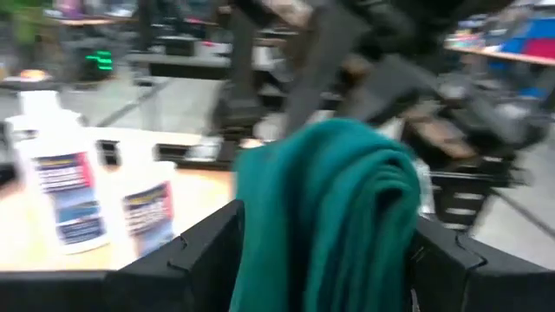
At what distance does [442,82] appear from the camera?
0.455ft

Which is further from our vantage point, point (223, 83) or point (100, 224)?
point (223, 83)

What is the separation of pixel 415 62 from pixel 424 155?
6.8 cm

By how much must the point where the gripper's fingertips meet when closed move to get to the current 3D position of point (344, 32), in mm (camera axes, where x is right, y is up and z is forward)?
(21, 79, 22)

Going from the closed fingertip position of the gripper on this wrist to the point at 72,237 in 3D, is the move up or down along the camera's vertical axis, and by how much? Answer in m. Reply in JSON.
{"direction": "down", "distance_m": 0.077}

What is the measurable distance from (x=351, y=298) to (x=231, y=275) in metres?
0.036

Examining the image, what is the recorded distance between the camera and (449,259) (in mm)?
64

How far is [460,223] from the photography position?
655 millimetres

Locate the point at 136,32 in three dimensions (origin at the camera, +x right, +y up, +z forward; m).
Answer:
(-0.464, 0.410, 0.903)

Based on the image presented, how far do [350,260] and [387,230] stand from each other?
0.013 m

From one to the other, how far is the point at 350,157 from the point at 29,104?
1.407 feet

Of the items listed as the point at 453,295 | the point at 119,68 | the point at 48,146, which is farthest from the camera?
the point at 119,68

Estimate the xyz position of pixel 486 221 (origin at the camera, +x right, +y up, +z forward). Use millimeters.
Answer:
(1466, -442, 1968)

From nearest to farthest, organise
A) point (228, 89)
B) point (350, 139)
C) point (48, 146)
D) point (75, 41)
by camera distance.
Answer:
point (350, 139), point (48, 146), point (228, 89), point (75, 41)

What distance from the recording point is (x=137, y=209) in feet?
0.843

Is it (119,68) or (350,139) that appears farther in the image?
(119,68)

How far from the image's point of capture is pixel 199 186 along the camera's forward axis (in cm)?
51.8

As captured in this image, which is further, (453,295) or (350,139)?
(350,139)

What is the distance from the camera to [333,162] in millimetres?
82

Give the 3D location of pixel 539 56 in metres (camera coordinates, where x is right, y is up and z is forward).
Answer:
(3.065, 1.205, 3.285)

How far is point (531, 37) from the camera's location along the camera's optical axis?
3.303 meters

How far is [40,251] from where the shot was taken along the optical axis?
0.350m

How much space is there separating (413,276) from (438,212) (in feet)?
2.155

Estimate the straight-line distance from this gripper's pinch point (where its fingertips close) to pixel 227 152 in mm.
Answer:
484

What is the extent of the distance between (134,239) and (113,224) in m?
0.152

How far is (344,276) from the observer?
7.6cm

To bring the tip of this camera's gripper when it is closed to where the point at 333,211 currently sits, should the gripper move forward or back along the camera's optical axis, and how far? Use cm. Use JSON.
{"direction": "back", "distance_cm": 3.2}
